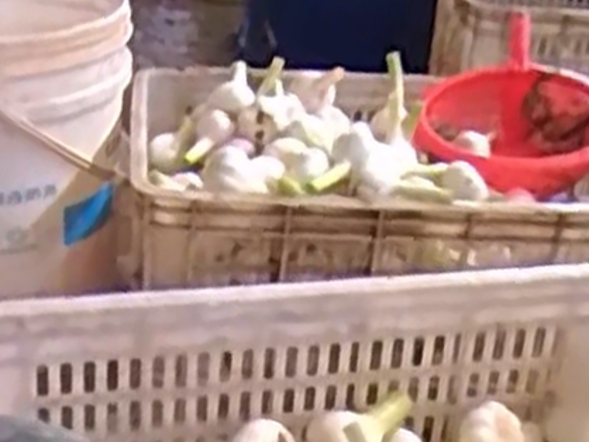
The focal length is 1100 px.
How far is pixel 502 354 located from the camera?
34.63 inches

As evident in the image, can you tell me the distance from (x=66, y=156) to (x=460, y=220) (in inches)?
15.34

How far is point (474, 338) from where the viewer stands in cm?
86.4

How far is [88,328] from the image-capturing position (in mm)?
761

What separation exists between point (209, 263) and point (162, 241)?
0.049m

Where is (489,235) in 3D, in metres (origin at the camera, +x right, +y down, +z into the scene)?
(0.178, 0.013, 1.018)

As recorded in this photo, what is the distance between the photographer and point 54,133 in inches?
41.56

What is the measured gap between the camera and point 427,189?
3.295 ft

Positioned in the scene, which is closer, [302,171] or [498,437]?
[498,437]

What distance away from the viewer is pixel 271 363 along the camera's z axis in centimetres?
82.1

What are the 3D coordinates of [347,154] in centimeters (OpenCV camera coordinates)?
(4.9, -6.3, 103.1)

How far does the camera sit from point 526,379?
34.97 inches

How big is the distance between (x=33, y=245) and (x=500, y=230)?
460 mm

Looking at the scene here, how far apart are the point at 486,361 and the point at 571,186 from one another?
1.180ft

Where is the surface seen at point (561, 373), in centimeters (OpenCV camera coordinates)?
(20.8, 11.9, 87.8)

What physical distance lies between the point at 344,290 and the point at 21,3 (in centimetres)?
63.4

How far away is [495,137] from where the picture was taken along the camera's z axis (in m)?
1.282

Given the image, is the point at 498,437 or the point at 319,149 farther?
the point at 319,149

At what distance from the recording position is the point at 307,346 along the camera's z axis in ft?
2.669

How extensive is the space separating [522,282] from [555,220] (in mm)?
168

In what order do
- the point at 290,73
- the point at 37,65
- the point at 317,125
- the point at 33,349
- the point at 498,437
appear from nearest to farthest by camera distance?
1. the point at 33,349
2. the point at 498,437
3. the point at 37,65
4. the point at 317,125
5. the point at 290,73

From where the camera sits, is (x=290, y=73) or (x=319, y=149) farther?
(x=290, y=73)

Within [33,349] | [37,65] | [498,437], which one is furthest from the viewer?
[37,65]
